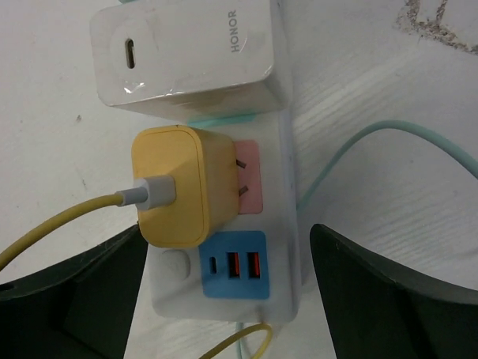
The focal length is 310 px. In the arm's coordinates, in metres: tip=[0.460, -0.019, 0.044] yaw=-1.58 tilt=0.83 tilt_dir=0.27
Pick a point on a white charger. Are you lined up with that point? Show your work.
White charger: at (187, 61)
Going straight down, the gripper lands at: (228, 232)
Error right in the image: about 0.006 m, ignoring height (the point only appears left of the landing spot because of the viewpoint)
Error up in the image: about 0.060 m
Image right, in the arm's axes = (cos(yaw), sin(yaw)) = (cos(-1.58), sin(-1.58)) = (-0.009, -1.000)
Image up, in the arm's axes = (-sin(yaw), cos(yaw)) = (1.000, -0.009)
Move = error right * image right + error up * image up = 0.006 * (-0.009, -1.000) + 0.060 * (1.000, -0.009) = (0.060, -0.007) m
Goal = tip + move = (0.460, -0.019) + (0.060, -0.007) = (0.520, -0.026) m
Distance to move = sqrt(0.060^2 + (-0.007)^2) = 0.060 m
Lined up (within 0.02 m)? 0.060 >= 0.02, so no
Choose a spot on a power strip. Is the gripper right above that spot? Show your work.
Power strip: at (242, 277)
Going straight down, the gripper lands at: (228, 232)
Error right in the image: about 0.007 m
Error up in the image: about -0.022 m
Image right, in the arm's axes = (cos(yaw), sin(yaw)) = (cos(-1.58), sin(-1.58)) = (-0.009, -1.000)
Image up, in the arm's axes = (-sin(yaw), cos(yaw)) = (1.000, -0.009)
Move = error right * image right + error up * image up = 0.007 * (-0.009, -1.000) + (-0.022) * (1.000, -0.009) = (-0.022, -0.007) m
Goal = tip + move = (0.460, -0.019) + (-0.022, -0.007) = (0.438, -0.026) m
Distance to move = sqrt((-0.022)^2 + (-0.007)^2) = 0.023 m
Lined up (within 0.02 m)? 0.023 >= 0.02, so no
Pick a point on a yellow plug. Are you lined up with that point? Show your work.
Yellow plug: at (197, 157)
Going straight down, the gripper lands at: (228, 232)
Error right in the image: about 0.004 m
Error up in the image: about 0.034 m
Image right, in the arm's axes = (cos(yaw), sin(yaw)) = (cos(-1.58), sin(-1.58)) = (-0.009, -1.000)
Image up, in the arm's axes = (-sin(yaw), cos(yaw)) = (1.000, -0.009)
Move = error right * image right + error up * image up = 0.004 * (-0.009, -1.000) + 0.034 * (1.000, -0.009) = (0.034, -0.004) m
Goal = tip + move = (0.460, -0.019) + (0.034, -0.004) = (0.494, -0.023) m
Distance to move = sqrt(0.034^2 + (-0.004)^2) = 0.034 m
Lined up (within 0.02 m)? 0.034 >= 0.02, so no
